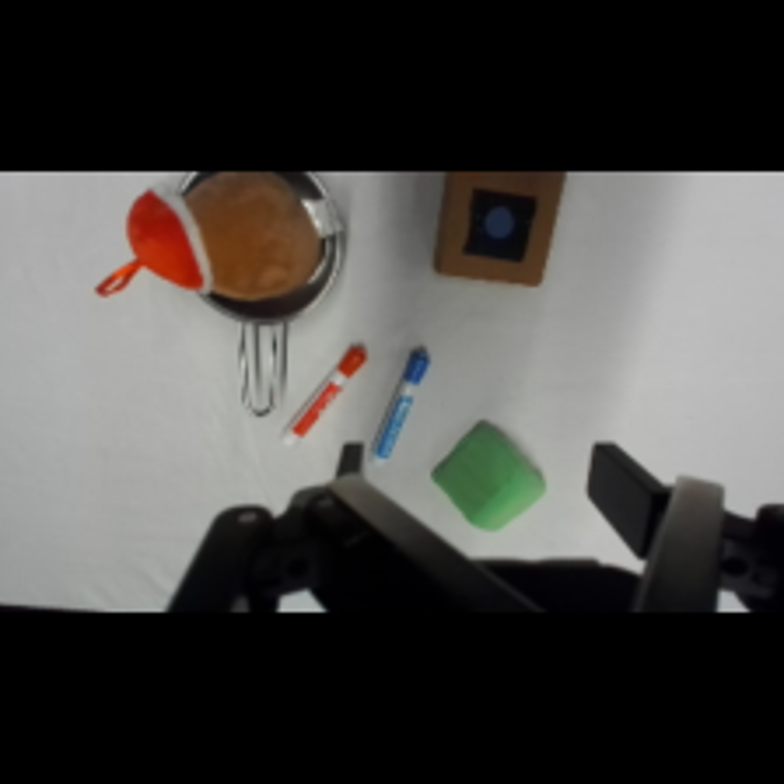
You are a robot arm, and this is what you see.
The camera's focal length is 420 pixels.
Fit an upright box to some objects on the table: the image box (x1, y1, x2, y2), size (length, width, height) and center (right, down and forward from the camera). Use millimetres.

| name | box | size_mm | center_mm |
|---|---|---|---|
| green block | [434, 424, 546, 532] | [86, 80, 54] | [96, 86, 420] |

